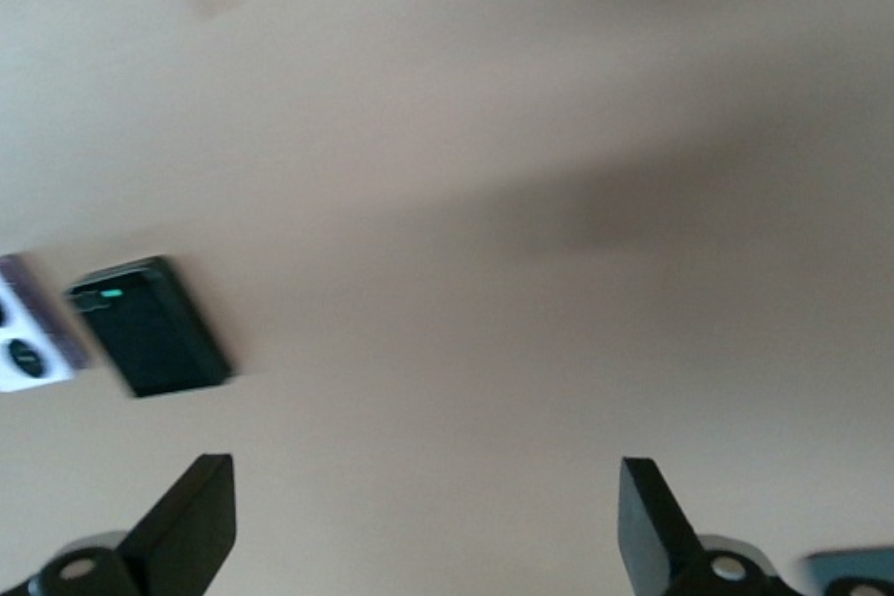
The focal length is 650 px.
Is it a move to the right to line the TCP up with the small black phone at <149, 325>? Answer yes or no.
no
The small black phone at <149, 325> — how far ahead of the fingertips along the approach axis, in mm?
208
